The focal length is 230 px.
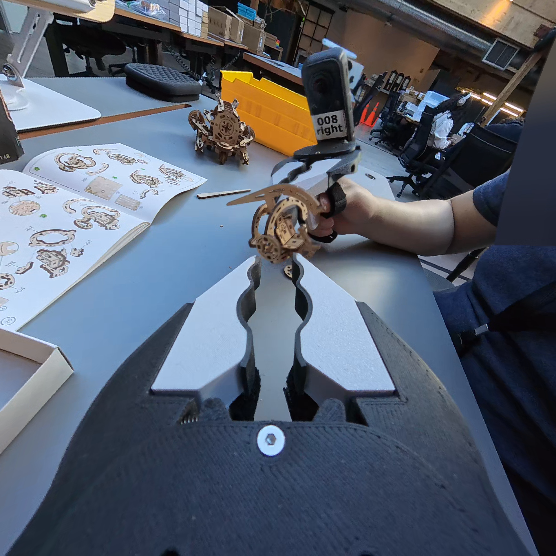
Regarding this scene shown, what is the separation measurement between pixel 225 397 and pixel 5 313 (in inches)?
7.19

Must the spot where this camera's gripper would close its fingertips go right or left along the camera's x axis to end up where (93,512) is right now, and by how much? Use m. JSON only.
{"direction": "left", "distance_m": 0.032}

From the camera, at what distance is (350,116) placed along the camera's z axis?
0.263 meters

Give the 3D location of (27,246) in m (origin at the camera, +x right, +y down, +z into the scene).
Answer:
(-0.201, -0.026, 0.188)

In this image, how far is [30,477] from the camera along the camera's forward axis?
111 millimetres

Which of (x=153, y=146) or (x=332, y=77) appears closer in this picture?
(x=332, y=77)

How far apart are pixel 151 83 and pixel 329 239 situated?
0.571m

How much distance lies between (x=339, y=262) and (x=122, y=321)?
0.259m

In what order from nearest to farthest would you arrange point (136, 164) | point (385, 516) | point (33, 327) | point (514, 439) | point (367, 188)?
point (385, 516)
point (33, 327)
point (514, 439)
point (136, 164)
point (367, 188)

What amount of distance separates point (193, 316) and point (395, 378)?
0.232 feet

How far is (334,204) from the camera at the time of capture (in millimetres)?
246

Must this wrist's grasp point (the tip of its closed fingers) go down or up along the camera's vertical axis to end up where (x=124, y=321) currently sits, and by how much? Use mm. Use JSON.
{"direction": "down", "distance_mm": 47}

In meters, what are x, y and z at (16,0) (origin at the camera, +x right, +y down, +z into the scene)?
(-0.280, -0.297, 0.249)

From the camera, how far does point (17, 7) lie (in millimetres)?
2884

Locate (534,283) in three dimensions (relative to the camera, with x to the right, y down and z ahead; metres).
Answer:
(0.259, 0.005, 0.235)

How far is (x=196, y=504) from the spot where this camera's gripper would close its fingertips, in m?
0.124

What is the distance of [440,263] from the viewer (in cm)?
213.9

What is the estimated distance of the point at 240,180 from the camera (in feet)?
1.318

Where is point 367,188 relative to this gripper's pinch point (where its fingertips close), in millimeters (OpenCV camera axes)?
(235, -219, 455)

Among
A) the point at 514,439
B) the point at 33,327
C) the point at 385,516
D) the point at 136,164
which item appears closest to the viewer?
the point at 385,516

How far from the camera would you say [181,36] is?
2439 mm

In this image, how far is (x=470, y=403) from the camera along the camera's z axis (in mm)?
227

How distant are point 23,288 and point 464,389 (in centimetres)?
39.3

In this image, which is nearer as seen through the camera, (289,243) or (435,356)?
(289,243)

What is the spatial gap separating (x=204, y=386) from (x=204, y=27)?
4047 millimetres

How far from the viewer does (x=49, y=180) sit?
248 mm

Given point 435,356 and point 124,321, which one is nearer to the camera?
point 124,321
